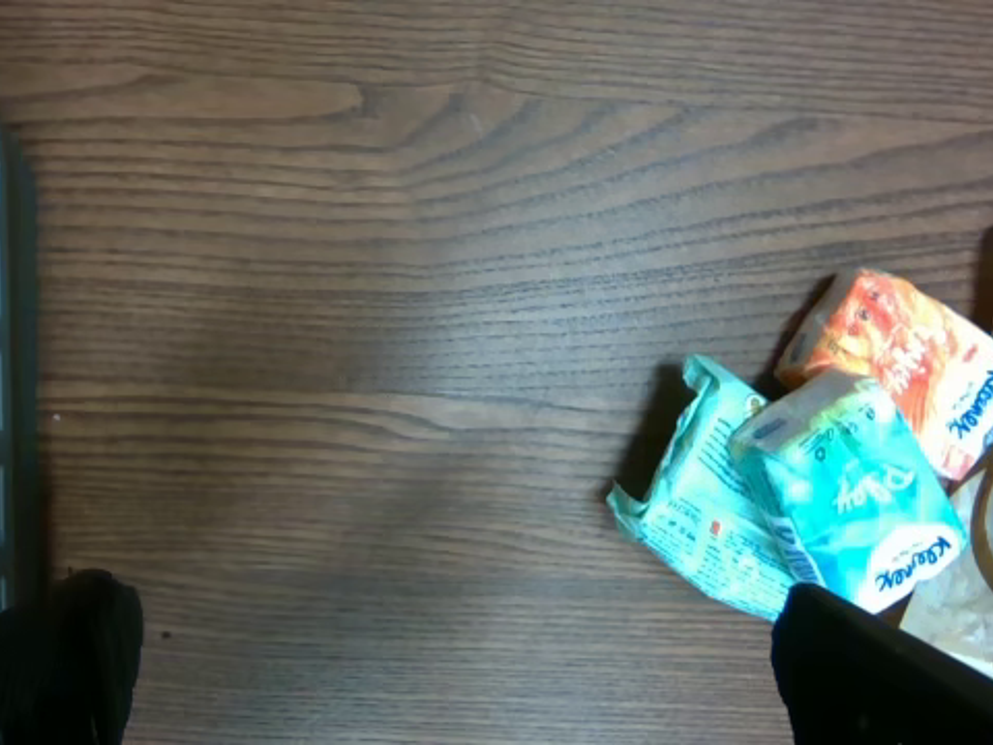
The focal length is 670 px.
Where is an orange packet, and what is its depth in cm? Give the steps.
Location: (878, 332)
Edge pixels: (812, 311), (991, 427)
Size in the image = sqrt((991 - 812)^2 + (427 - 311)^2) = 213 px
Actual size: about 7.8 cm
Depth = focal length * actual size / size in the image = 670 * 7.8 / 213 = 24.5 cm
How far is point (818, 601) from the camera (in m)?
0.09
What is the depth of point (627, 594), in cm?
27.2
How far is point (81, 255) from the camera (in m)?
0.26
